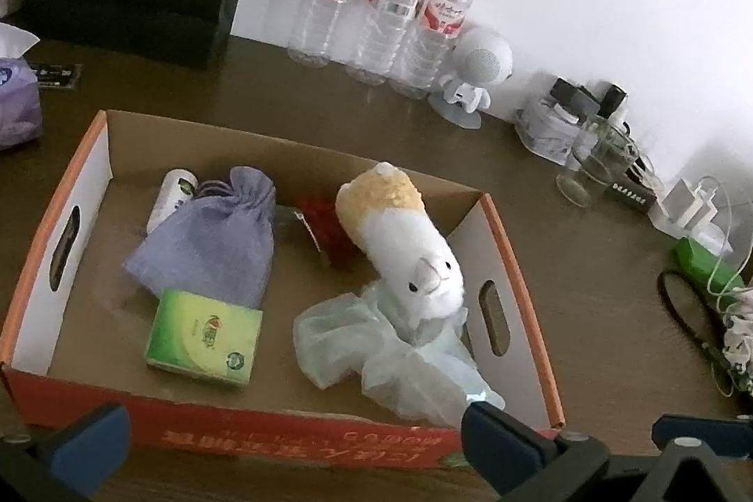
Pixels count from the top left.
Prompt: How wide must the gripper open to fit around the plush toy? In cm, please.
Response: 5.0 cm

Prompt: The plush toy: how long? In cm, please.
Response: 11.7 cm

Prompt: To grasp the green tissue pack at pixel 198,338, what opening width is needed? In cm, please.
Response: 6.6 cm

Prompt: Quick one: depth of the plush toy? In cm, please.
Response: 35.2 cm

